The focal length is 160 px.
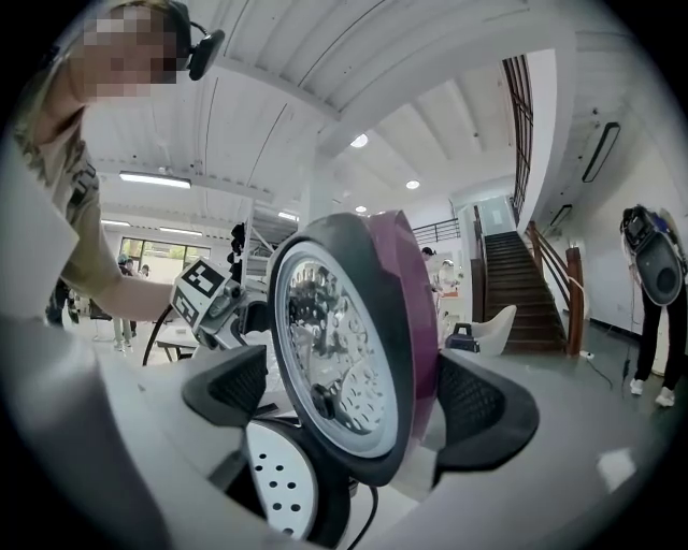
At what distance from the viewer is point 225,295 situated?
0.21m

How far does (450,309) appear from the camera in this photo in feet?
7.96

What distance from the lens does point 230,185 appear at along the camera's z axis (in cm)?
213.9

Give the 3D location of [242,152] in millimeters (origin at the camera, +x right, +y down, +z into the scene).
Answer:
(-1370, -1531, 1587)

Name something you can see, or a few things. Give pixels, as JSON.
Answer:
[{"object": "lid", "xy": [354, 334]}]

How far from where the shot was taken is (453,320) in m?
2.49

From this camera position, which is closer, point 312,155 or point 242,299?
point 242,299

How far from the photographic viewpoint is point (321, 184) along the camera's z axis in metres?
1.45

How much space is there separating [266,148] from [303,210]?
3.814 feet

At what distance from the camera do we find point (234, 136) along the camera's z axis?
1.33 metres

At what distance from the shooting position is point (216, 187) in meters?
2.00

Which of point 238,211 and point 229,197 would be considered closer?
point 229,197

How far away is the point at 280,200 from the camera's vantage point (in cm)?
244.7

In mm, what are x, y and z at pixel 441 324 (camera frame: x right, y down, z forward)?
(1611, 951, 2507)

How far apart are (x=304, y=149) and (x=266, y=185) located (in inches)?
42.80

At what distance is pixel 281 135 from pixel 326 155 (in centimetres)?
62.2

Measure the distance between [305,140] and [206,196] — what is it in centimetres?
240.2

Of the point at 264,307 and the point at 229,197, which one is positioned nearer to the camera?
the point at 264,307
